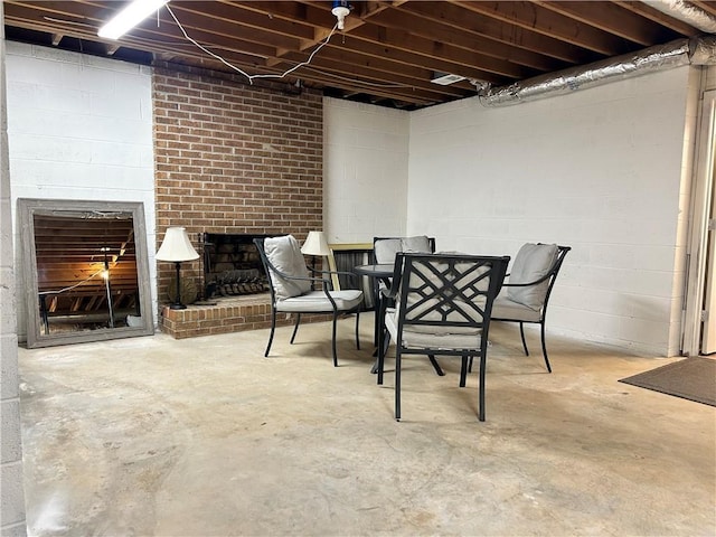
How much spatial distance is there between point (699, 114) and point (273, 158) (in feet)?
13.0

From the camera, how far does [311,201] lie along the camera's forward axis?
5711 mm

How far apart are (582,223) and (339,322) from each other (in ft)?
8.54

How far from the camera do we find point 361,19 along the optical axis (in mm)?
3393

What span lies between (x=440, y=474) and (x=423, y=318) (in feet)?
2.84

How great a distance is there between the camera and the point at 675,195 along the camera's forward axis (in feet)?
12.8

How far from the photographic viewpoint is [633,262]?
418 centimetres

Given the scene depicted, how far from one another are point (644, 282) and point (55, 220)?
5.09 m

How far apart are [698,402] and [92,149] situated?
510 centimetres

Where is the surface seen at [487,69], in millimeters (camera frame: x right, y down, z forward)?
(1215, -1868, 4578)

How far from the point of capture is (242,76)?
5.06m

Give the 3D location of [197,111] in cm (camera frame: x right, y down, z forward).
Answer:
(-160, -157, 485)

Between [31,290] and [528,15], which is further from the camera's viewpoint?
[31,290]

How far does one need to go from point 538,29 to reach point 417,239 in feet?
6.14

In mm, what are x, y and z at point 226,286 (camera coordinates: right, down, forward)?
(-1412, 198, 5230)

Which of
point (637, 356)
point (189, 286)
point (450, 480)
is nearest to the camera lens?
point (450, 480)

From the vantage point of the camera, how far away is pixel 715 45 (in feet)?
11.5

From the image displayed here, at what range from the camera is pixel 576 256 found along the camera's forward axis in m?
4.61

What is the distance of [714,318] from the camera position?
405 centimetres

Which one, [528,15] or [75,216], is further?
[75,216]

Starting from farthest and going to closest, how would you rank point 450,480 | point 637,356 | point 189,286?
point 189,286, point 637,356, point 450,480

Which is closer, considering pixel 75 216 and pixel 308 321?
pixel 75 216

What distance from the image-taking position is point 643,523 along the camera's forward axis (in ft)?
5.85
